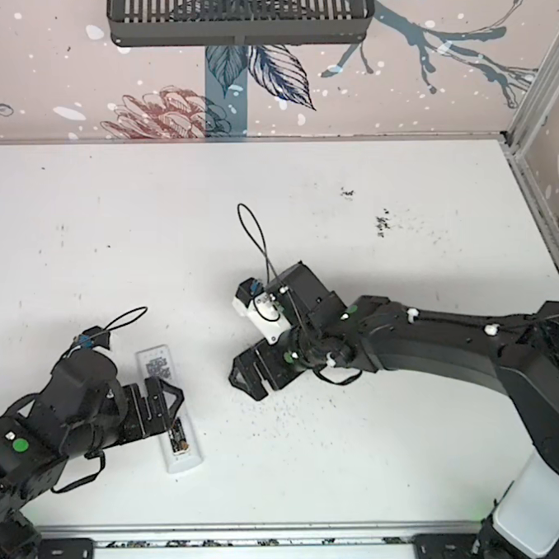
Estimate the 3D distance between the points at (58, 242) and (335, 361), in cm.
59.8
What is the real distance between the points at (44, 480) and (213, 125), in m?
0.823
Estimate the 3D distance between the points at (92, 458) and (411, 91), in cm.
91.5
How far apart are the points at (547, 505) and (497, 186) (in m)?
0.720
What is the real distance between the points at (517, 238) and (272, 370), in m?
0.584
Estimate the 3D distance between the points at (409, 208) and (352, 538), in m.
0.576
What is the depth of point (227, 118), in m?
1.266
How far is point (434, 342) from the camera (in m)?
0.573
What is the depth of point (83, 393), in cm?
64.1
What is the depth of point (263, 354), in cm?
80.9
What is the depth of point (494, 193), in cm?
116.1
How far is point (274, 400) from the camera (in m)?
0.894
